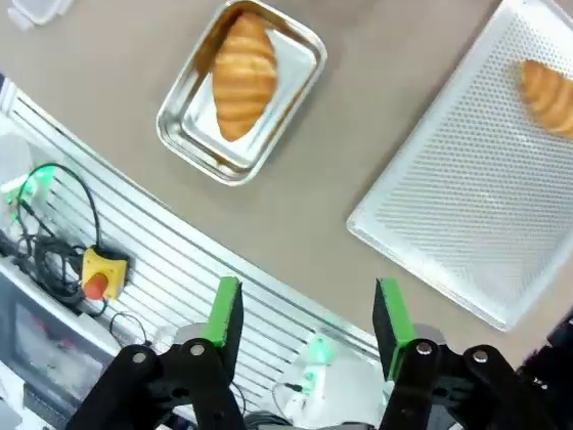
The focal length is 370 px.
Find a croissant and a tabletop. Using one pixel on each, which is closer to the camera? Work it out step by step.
Croissant: at (245, 75), depth ≈ 37.6 cm
Tabletop: at (391, 112), depth ≈ 42.4 cm
Compare the depths: 37.6 < 42.4
Closer: croissant
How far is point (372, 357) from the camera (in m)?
0.660
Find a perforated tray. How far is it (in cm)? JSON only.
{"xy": [463, 206], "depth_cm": 44.5}
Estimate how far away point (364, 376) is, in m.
0.613
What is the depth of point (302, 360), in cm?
65.6
